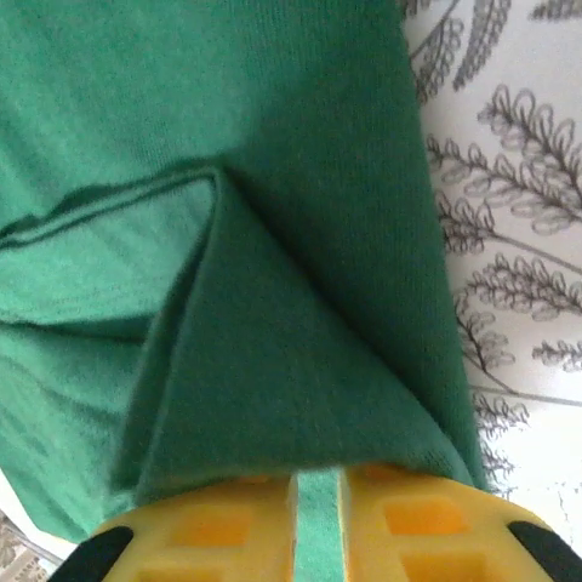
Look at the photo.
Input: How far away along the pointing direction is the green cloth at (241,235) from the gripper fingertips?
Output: 0.006 m
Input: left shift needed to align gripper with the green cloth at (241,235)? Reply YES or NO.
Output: YES
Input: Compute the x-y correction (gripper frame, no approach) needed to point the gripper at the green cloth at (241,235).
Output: left 0.013 m, up 0.047 m
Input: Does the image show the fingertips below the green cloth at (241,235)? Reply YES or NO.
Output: YES
